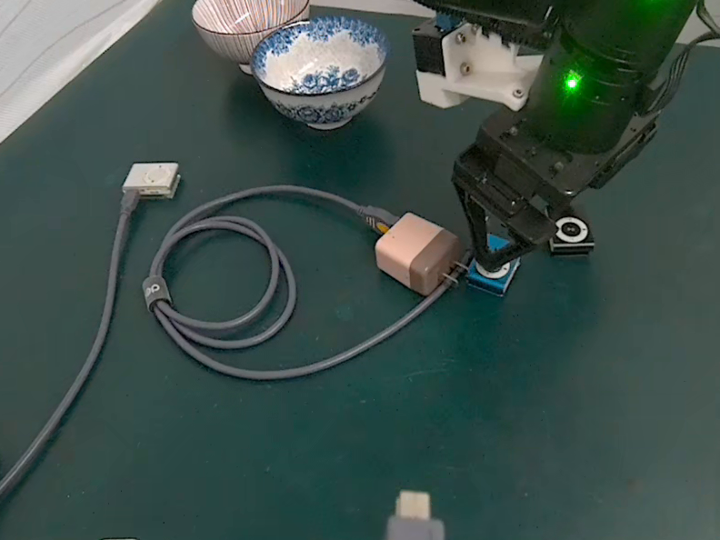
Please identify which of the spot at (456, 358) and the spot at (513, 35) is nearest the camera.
spot at (513, 35)

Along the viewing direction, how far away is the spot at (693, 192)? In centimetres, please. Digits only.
45.0

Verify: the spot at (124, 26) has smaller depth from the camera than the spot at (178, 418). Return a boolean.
false

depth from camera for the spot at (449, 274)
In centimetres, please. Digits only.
42.2

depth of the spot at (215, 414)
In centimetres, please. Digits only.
37.6

